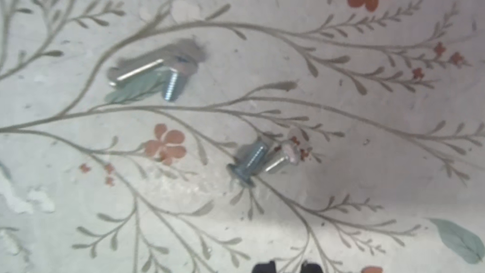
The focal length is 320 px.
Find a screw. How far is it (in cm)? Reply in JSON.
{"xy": [248, 166], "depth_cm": 11.5}
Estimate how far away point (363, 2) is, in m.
0.105
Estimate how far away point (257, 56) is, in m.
0.111
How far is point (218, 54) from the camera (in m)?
0.112
